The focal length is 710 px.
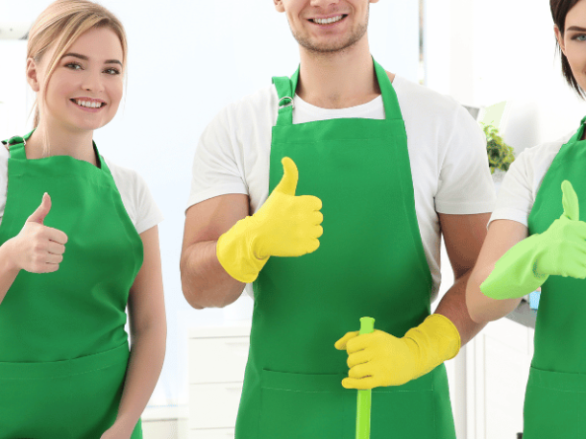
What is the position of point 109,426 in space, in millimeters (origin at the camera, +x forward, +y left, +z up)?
(1476, 375, -423)

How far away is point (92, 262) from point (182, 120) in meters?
2.64

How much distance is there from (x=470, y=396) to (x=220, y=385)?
1.22m

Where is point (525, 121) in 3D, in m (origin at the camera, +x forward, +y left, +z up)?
(2.92, -0.97, 0.41)

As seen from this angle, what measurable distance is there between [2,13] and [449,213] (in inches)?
130

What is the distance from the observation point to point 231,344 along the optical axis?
11.7 feet

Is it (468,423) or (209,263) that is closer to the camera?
(209,263)

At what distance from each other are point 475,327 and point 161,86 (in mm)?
3016

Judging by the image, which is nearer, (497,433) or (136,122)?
(497,433)

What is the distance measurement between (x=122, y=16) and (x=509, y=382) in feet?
9.07

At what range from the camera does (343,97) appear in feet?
4.60

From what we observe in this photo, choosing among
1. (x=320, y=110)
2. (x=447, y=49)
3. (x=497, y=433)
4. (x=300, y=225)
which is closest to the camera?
(x=300, y=225)

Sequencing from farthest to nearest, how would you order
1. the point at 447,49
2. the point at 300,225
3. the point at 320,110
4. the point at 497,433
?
1. the point at 447,49
2. the point at 497,433
3. the point at 320,110
4. the point at 300,225

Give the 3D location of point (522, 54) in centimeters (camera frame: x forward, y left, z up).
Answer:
(303, -99, 71)

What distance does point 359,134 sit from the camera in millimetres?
1343

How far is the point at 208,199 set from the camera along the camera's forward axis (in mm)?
1376

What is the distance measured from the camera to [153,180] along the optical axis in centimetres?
400

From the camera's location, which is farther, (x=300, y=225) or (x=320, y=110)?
(x=320, y=110)

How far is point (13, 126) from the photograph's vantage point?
3288 mm

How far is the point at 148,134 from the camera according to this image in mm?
3989

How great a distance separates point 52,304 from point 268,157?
0.52 m

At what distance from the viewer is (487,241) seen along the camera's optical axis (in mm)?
1215

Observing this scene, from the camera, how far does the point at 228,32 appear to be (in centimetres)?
406
